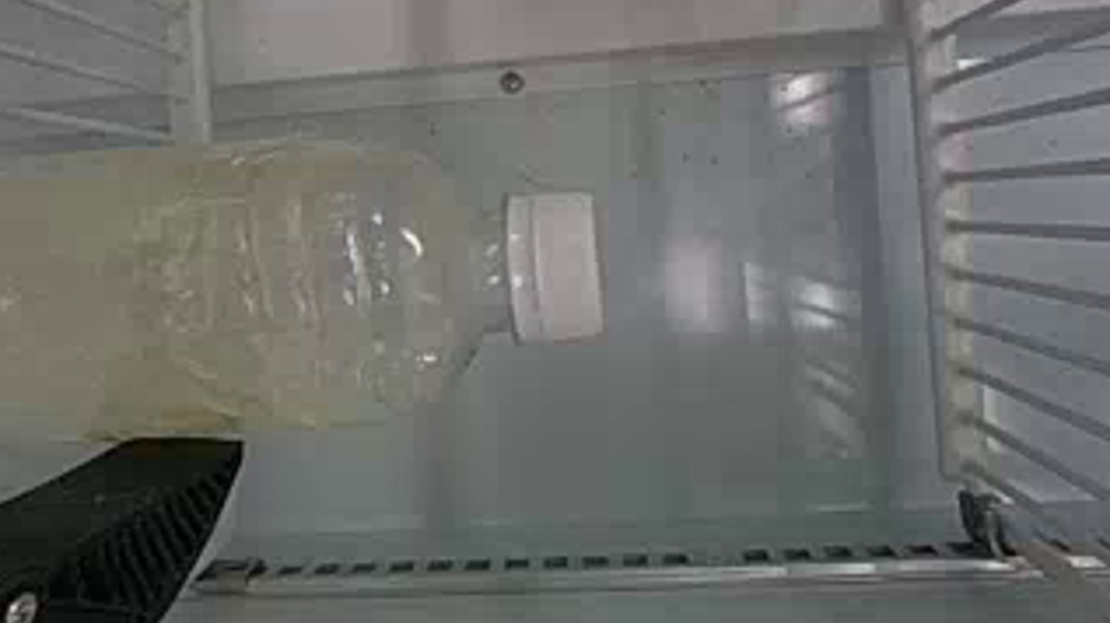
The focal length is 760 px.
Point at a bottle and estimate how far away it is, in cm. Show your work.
Position in the image: (152, 292)
Endpoints: (231, 148), (247, 428)
Size in pixels = √((247 - 231)² + (428 - 148)²) = 280 px
Actual size ≈ 5.5 cm
Distance from the camera = focal length · actual size / size in pixels = 760 · 5.5 / 280 = 14.9 cm
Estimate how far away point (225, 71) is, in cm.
30.3
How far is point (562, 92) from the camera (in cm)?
31.1
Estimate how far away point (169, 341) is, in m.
0.140
